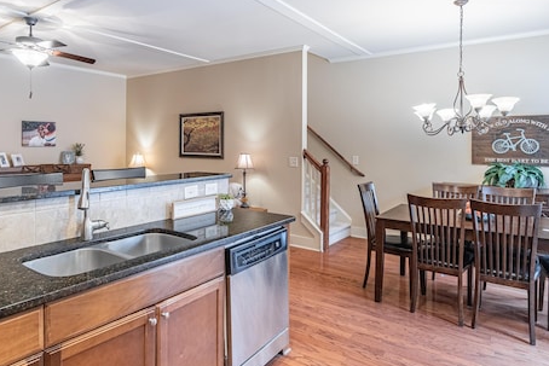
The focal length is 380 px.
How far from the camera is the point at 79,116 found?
634cm

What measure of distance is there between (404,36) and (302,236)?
2784 mm

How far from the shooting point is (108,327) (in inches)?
56.0

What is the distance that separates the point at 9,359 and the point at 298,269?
3.36m

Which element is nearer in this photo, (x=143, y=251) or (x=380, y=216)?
(x=143, y=251)

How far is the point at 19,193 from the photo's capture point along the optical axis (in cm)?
172

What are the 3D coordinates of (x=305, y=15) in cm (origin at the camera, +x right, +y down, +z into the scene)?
(30, -166, 371)

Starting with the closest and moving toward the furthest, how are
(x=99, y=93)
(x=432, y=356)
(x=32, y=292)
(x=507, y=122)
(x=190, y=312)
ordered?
(x=32, y=292) < (x=190, y=312) < (x=432, y=356) < (x=507, y=122) < (x=99, y=93)

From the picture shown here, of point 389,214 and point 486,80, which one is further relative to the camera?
point 486,80

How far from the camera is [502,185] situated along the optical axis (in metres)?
4.31

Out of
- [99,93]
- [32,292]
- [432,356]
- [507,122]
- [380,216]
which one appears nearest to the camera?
[32,292]

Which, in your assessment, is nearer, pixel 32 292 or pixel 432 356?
pixel 32 292

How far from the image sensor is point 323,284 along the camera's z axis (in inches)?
153

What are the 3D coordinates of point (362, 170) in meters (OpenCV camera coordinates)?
(1.28, -0.19, 5.67)

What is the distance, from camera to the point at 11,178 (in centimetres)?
247

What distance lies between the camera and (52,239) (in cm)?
179

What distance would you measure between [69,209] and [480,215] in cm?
283

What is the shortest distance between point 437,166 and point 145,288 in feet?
14.6

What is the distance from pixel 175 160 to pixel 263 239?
181 inches

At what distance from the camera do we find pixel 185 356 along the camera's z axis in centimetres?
178

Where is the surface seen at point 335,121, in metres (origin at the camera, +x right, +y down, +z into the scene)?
(0.92, -0.95, 5.85)

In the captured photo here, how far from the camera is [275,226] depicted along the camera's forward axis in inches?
92.9

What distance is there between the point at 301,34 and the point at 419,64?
1.76m
